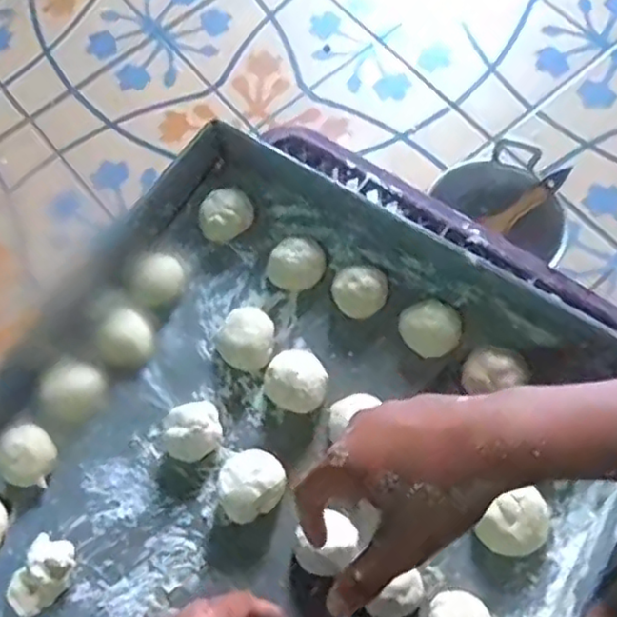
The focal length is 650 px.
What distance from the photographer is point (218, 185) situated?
1.969ft

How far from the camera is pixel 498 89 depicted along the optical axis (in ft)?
3.22

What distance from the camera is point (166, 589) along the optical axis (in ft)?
1.61

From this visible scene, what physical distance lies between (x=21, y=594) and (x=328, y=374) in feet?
0.93

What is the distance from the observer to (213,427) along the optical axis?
52.0cm

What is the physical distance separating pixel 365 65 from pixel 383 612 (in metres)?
0.82

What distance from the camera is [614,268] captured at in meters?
0.87

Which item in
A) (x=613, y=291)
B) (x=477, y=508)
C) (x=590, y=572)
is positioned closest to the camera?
(x=477, y=508)

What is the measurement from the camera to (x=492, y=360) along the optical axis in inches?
20.67

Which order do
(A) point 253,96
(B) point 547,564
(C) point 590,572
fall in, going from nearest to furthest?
(C) point 590,572 → (B) point 547,564 → (A) point 253,96

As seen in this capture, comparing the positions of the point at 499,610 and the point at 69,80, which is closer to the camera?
the point at 499,610

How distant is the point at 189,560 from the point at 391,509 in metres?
0.24

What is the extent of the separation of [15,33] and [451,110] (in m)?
0.72

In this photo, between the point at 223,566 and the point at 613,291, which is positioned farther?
the point at 613,291

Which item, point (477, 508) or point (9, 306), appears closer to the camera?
point (477, 508)

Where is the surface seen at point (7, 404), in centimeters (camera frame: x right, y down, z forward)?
(-26.3, 8.3, 56.5)

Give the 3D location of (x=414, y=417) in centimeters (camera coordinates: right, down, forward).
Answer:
(5.5, 5.6, 33.6)

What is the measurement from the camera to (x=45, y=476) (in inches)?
20.46

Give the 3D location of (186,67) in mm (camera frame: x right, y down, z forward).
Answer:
(-194, -383, 1028)

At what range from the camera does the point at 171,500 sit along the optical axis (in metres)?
0.52

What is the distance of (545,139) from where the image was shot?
0.95 meters

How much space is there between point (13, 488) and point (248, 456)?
19.2 centimetres

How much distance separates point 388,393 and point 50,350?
297 millimetres
